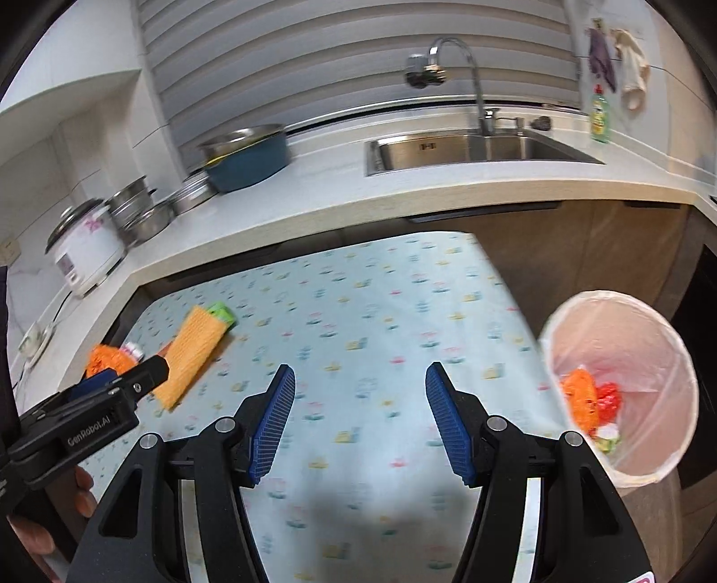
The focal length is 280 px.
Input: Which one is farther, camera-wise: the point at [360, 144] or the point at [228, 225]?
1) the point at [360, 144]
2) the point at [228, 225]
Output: 1
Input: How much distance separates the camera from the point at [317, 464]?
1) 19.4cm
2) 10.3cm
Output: 1
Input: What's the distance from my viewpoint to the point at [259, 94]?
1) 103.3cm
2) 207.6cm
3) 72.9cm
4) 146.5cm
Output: 3
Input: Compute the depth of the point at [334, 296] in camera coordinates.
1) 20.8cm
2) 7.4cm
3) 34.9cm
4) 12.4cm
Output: 3
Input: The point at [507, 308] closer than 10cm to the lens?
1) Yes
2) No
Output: 2
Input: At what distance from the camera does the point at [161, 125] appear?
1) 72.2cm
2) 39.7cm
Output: 1
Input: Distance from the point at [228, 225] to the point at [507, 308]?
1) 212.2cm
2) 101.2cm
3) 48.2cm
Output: 3
